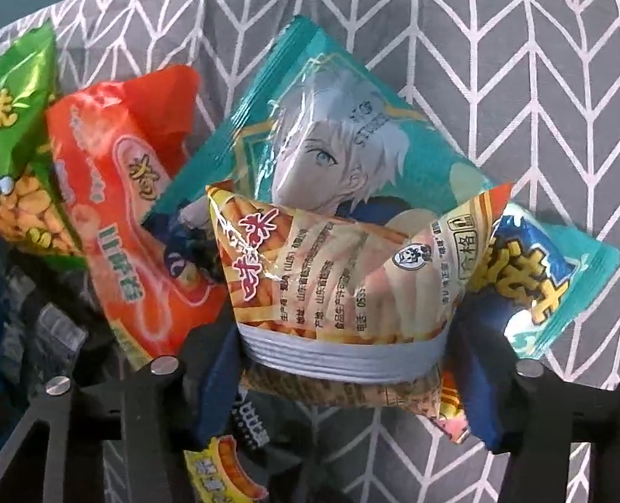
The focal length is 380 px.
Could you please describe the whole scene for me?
Several colourful packages lie on a grey fabric with a white chevron-like line pattern. A black gripper reaches in from the bottom, with a snack bag between its jaws. Behind it are a teal package with a white-haired animated character, a red package and a green one.

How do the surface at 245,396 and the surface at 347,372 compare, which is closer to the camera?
The surface at 347,372

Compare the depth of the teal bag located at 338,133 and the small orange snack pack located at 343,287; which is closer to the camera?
The small orange snack pack

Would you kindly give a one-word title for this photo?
Snacks

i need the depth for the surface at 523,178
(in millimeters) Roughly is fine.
132 millimeters

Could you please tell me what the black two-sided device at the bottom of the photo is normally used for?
Gripping and picking up objects

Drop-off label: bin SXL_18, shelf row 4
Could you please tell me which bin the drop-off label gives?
The drop-off label gives bin SXL_18.

